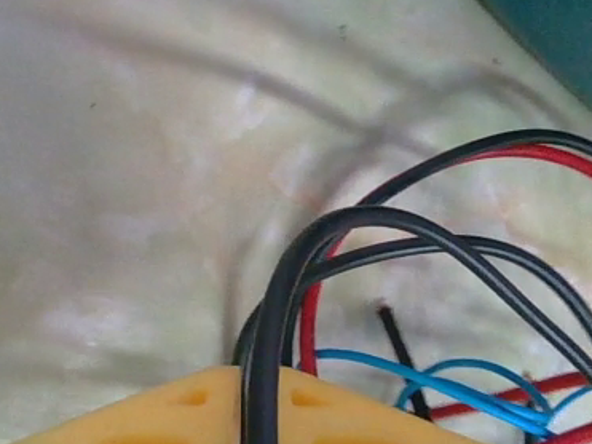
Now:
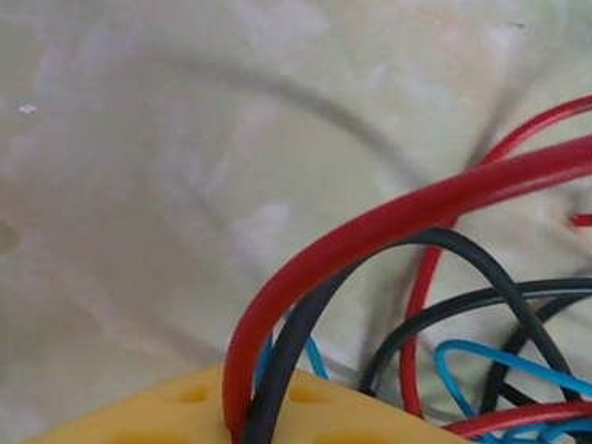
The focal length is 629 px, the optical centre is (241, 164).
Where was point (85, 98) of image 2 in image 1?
out of view
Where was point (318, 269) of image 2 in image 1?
on the gripper
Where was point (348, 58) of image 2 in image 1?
out of view
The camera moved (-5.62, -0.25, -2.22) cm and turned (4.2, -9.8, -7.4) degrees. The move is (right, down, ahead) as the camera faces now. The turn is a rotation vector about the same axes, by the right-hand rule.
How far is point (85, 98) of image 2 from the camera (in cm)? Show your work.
Same point in image 1: out of view, so can't triangulate
Depth ≈ 10.4 cm
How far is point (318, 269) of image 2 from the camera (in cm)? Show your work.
Same point in image 1: it moves with the camera, so can't triangulate
Depth ≈ 6.0 cm
